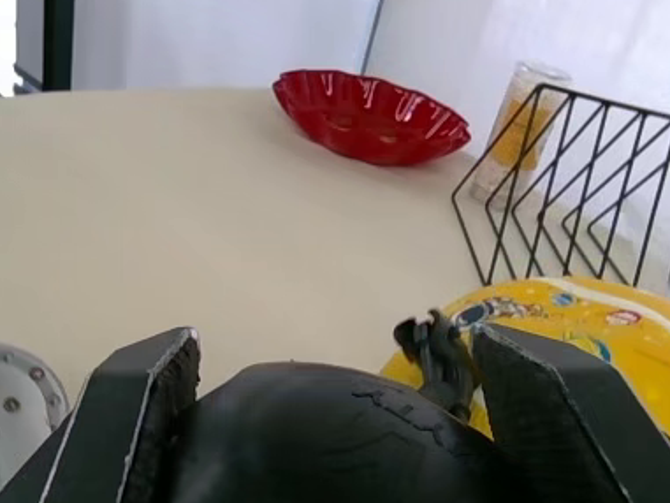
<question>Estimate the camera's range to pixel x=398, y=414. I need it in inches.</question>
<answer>3.1 inches</answer>
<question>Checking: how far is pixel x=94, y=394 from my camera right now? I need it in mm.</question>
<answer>71 millimeters</answer>
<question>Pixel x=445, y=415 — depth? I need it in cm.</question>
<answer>8.2 centimeters</answer>
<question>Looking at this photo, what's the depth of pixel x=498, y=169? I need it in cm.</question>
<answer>79.6 centimeters</answer>
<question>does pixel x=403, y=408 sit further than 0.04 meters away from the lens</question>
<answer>yes</answer>
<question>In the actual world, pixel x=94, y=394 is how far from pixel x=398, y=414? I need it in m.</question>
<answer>0.034 meters</answer>
